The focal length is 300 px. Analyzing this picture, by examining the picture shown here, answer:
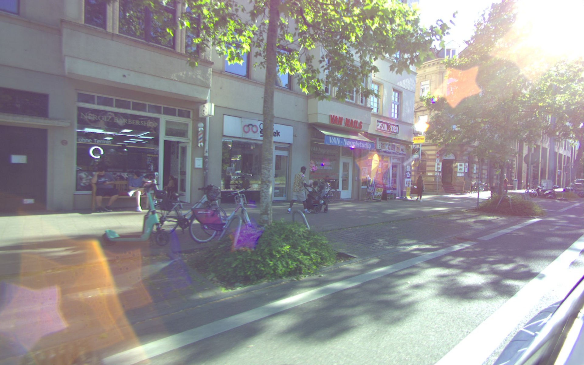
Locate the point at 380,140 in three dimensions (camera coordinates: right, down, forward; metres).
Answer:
(5.58, -2.21, 18.16)

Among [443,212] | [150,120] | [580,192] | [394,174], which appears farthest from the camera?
[580,192]

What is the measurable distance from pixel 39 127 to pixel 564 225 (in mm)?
16805

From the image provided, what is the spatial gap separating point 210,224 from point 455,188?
31.1 meters

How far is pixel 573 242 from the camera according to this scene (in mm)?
7638

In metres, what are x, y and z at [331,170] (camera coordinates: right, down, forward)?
(2.77, -0.52, 19.33)

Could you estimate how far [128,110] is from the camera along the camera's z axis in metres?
9.66

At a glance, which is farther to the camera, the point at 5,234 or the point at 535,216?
the point at 535,216

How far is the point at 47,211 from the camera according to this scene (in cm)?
816

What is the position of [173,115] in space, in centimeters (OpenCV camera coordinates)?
(-402, -215, 1055)

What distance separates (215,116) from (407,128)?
45.3 ft

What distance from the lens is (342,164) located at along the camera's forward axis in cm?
1861

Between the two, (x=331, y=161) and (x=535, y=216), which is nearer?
(x=535, y=216)

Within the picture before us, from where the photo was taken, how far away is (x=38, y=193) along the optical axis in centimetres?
841

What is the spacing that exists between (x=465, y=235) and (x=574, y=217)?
8413mm

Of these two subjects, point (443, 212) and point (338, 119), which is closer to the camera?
point (443, 212)

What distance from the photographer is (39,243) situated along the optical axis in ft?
17.9

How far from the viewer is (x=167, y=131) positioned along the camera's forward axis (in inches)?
487

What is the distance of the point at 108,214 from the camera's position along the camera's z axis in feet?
27.2

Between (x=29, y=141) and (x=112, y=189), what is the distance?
2390 millimetres

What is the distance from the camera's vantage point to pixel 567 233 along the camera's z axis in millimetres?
9056

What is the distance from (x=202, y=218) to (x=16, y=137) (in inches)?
245

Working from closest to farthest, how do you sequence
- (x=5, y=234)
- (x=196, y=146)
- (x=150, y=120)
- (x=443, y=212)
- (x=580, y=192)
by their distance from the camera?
(x=5, y=234) < (x=150, y=120) < (x=196, y=146) < (x=443, y=212) < (x=580, y=192)
